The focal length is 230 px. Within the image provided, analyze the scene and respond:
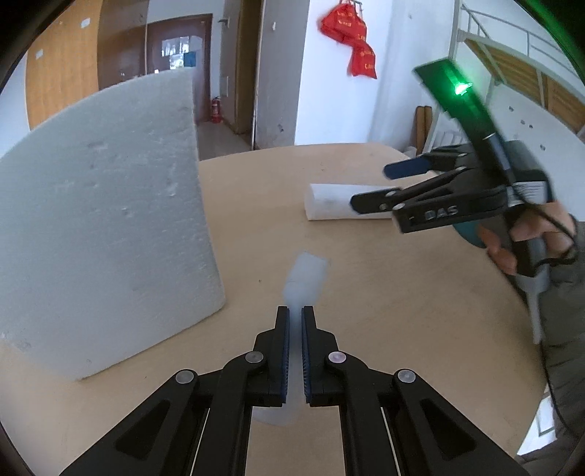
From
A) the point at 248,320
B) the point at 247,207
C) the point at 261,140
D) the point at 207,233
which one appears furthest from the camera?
the point at 261,140

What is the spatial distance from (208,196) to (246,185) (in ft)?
0.180

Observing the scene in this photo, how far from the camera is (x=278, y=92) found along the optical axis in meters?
1.418

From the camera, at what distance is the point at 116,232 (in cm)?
7.0

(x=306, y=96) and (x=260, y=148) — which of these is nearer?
(x=306, y=96)

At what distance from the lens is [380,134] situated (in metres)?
1.743

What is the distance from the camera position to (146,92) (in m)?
0.045

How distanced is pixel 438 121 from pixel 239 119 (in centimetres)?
228.7

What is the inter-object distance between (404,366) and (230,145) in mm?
2678

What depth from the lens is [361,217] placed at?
25.7cm

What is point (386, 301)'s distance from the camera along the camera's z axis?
182 mm

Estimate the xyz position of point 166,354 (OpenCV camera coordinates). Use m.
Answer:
(-0.093, 0.072, 0.133)

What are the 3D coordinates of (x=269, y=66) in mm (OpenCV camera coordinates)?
(-204, -1556, 1368)

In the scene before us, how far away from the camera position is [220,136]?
2.556m

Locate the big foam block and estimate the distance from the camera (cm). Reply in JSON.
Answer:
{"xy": [101, 219], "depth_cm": 6.2}

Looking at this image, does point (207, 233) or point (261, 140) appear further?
point (261, 140)

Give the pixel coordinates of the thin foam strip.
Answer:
(305, 276)

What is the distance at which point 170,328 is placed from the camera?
133 millimetres
